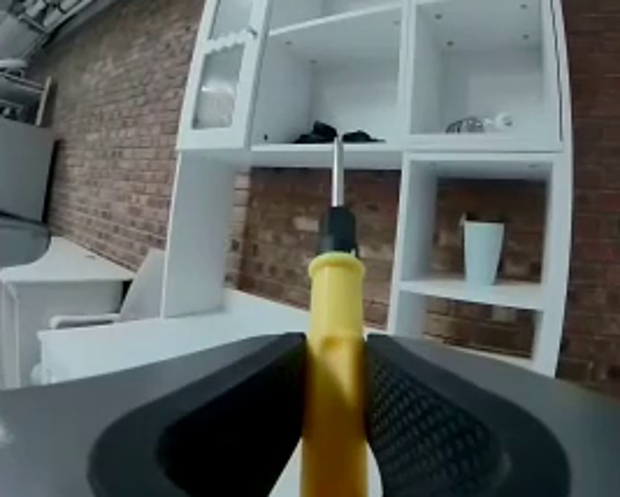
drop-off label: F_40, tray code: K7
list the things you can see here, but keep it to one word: screwdriver
I'd like the distance from the camera to point (x=335, y=89). Round it. 1.0 m
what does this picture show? a gripper is holding a yellow and black tool with a thin metal shaft, in front of a white shelving unit and a brick wall.
In three-dimensional space, how far apart are the handle seen at (x=333, y=402) and point (x=80, y=31)? Round it. 3.6 m
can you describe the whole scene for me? dark gripper fingers hold a yellow-handled tool pointing up in the middle of the view. behind it is a white shelf unit with a few small items on it, including a pale cup-shaped container. brick walls run behind the furniture, and there's a white desk and chair off to the left.
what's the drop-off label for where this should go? the drop-off label is F_40.
